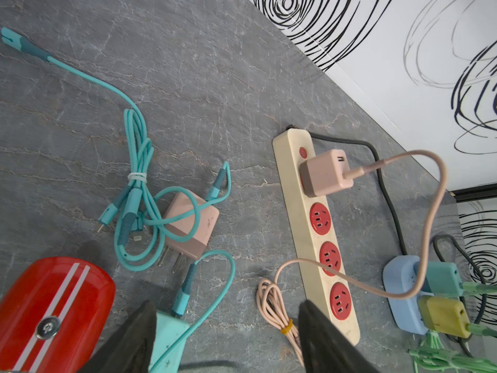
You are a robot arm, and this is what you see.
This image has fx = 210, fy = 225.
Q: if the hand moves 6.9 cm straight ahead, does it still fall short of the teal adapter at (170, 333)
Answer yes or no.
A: No
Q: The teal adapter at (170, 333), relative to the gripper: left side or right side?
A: Left
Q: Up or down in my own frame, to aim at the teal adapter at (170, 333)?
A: Down
